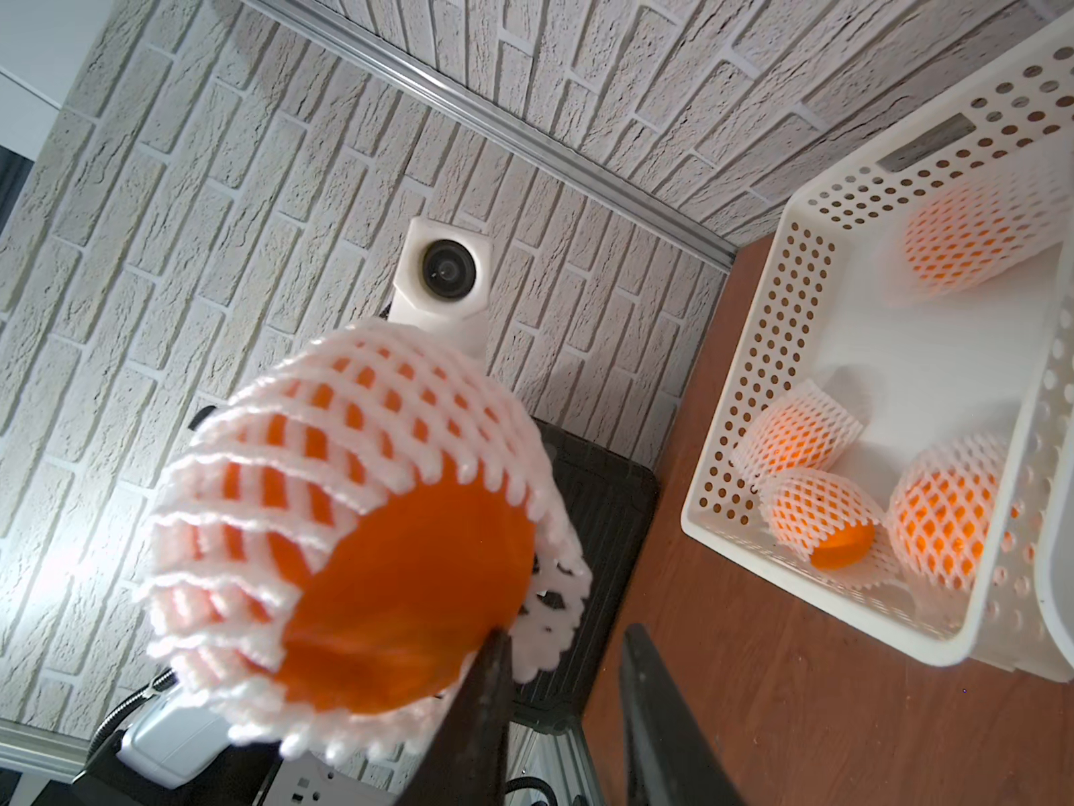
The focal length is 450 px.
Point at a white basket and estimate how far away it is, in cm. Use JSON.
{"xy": [1009, 334], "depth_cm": 29.1}
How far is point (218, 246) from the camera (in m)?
0.634
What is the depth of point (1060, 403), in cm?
20.0
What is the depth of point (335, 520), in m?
0.074
